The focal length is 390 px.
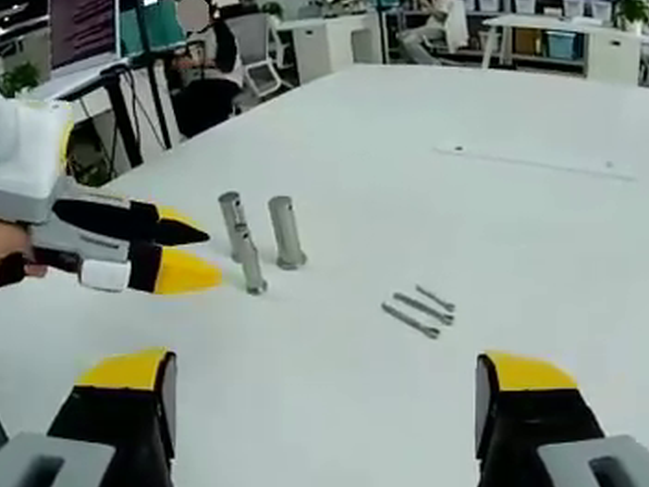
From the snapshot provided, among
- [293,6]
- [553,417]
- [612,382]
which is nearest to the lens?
[553,417]

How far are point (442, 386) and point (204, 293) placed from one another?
208mm

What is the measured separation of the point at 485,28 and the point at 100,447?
5.49 m

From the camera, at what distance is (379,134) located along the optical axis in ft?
1.96

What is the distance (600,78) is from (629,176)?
2437 mm

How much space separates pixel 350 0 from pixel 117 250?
4758 mm

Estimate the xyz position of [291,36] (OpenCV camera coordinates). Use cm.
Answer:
(-31.4, -201.9, 344.4)

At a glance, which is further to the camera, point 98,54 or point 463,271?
point 98,54

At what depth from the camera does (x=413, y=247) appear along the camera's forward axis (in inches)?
13.75

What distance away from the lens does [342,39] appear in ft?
11.02

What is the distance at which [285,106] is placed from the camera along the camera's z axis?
2.649ft

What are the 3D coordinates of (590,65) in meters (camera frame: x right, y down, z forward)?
(1.865, -1.124, 2.028)

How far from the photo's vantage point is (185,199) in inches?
19.02

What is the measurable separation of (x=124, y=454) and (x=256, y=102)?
2641 mm

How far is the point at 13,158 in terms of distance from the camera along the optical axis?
16.2 centimetres

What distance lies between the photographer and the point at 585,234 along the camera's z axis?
321mm

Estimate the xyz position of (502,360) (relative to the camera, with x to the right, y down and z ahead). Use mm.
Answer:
(66, 46, 133)

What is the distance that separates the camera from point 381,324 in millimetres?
279

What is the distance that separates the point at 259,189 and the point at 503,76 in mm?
740

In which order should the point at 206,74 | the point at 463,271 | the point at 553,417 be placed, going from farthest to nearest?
1. the point at 206,74
2. the point at 463,271
3. the point at 553,417

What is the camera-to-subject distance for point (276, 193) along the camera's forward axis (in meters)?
0.47

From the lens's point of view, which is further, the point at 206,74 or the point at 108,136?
the point at 206,74

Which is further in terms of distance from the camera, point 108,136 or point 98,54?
point 108,136
